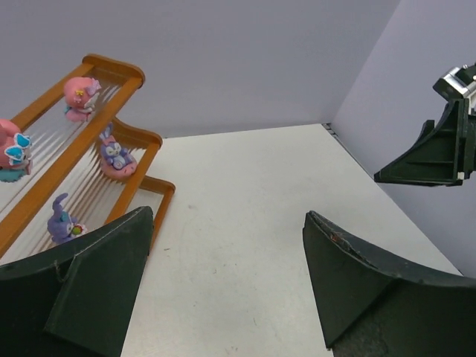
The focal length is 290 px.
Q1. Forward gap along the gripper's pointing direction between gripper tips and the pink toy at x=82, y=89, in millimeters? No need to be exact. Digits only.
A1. 236

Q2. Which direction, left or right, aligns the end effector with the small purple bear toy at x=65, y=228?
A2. left

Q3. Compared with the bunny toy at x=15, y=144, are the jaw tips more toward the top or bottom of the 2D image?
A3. bottom

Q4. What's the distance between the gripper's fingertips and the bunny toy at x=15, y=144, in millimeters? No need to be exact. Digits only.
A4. 259

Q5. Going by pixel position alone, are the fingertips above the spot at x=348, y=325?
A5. yes

